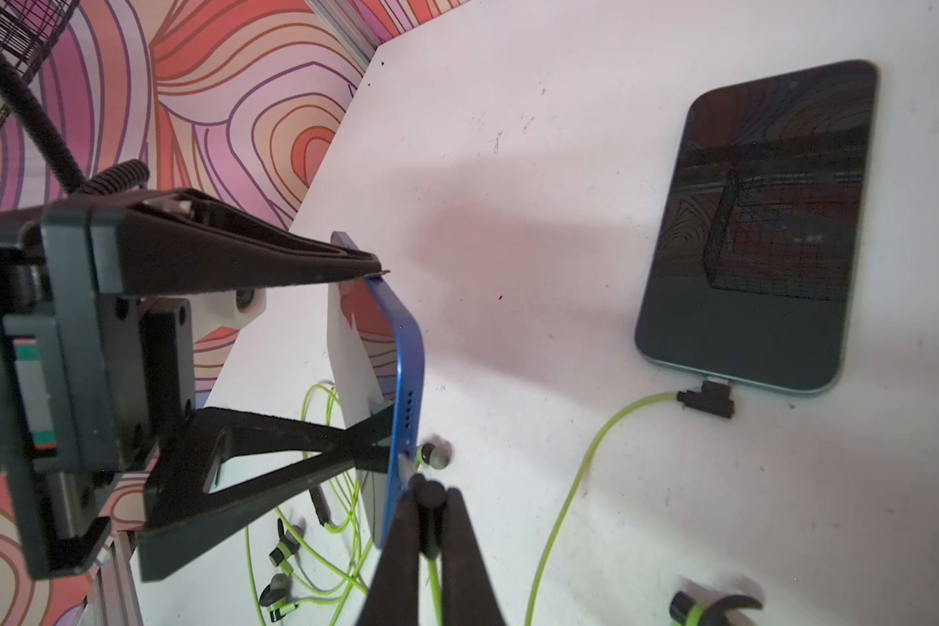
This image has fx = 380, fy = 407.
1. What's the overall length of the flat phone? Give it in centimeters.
17.1
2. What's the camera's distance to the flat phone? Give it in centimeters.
18.1
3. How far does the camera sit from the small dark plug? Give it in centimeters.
9.0
